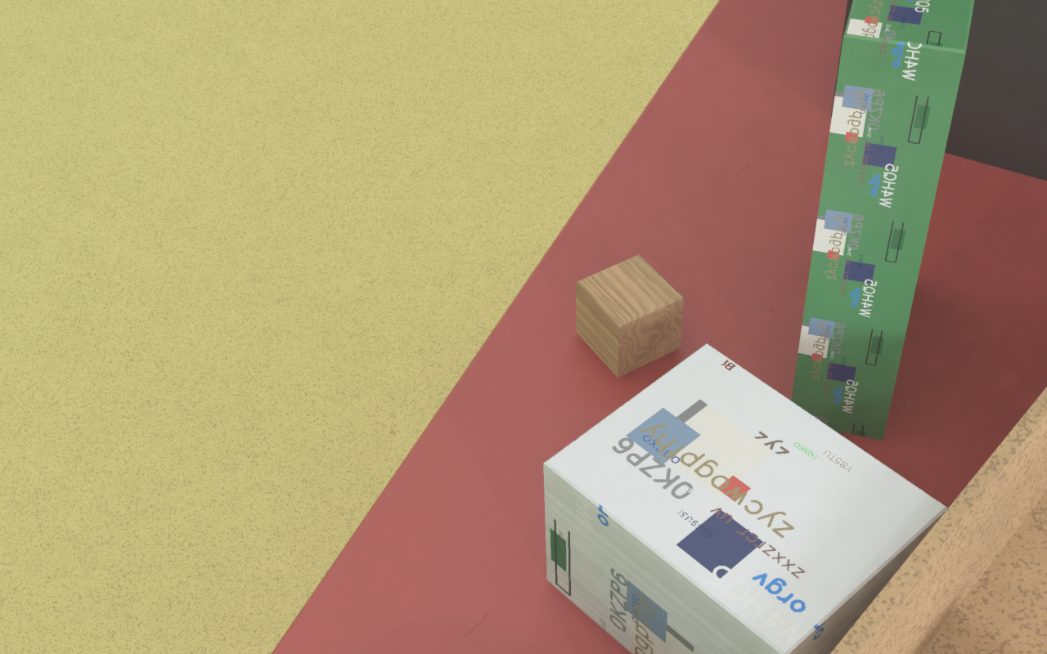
**Question:** Is pixel [88, 57] more than 0.82 m from where the picture was taken?
**Answer:** Yes

**Question:** i need the depth for the block at [628, 315]
Report lengths in metres.
**Answer:** About 0.58 m

**Question:** What's the camera's distance to the box at [725, 519]? Report lengths in metres.
**Answer:** About 0.47 m

**Question:** How far off is pixel [745, 417] from whoever took this picture? Report lengths in metres.
**Answer:** About 0.50 m

**Question:** what is distance of pixel [179, 479] to the camera
Report lengths in metres.
**Answer:** About 1.38 m

**Question:** Could you estimate how far pixel [181, 105] is from the camera? Report lengths in metres.
**Answer:** About 1.80 m

